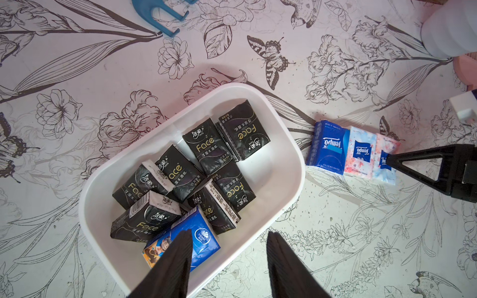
How far must the arm move sideways so the gripper is aligned with the white storage box at (272, 170) (inches)?
right 2.6
Need depth of the white storage box at (272, 170) from the camera. Measure in inches.
10.5
How far ahead along the tool axis is the blue packet at (327, 155) from the TCP (inches)?
6.3
